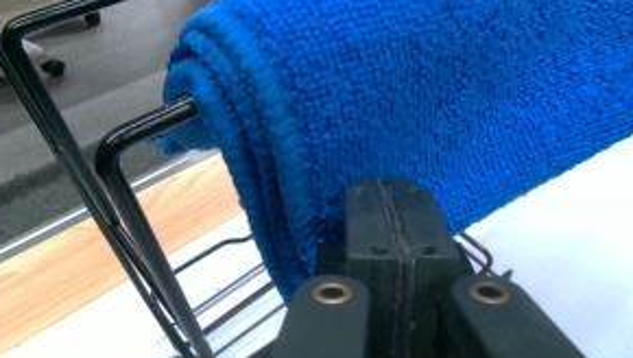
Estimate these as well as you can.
### From the camera's point of view, which is nearer: the spot at pixel (252, 247) or the spot at pixel (287, 108)?
spot at pixel (287, 108)

### Depth order question: does the spot at pixel (426, 62) come after the spot at pixel (271, 306) going away from the camera? Answer yes or no.
no

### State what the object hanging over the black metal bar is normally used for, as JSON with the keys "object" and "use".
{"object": "towel", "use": "drying or wiping things"}

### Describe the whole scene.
A dark gripper is at the bottom of the view, up against a textured blue cloth that hangs over a black wire rack. The rack stands on a white surface with a wood-coloured strip beside it. Beyond that is a grey floor, with what look like caster wheels in the top left corner.

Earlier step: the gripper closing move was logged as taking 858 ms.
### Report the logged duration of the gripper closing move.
858 ms

### What depth would a depth sensor at the camera report for the blue towel at pixel (439, 68) (centimeters)? Number only.
12.2

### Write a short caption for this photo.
A robot gripper reaches a blue towel draped over a black wire rack.

